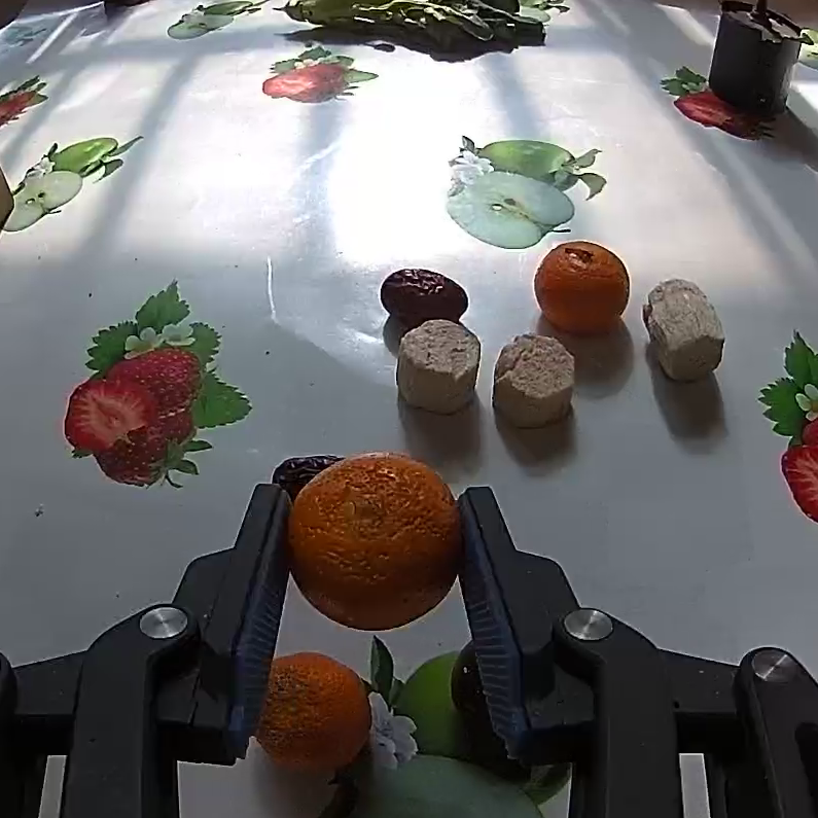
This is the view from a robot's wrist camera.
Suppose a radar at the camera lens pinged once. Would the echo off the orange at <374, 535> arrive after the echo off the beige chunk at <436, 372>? No
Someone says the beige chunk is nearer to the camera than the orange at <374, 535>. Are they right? No
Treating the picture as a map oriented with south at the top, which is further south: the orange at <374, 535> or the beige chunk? The beige chunk
